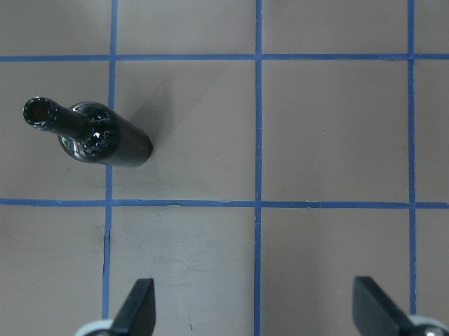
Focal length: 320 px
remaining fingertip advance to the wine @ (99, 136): 20.3 centimeters
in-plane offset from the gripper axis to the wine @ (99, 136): 15.1 centimeters left and 7.2 centimeters up
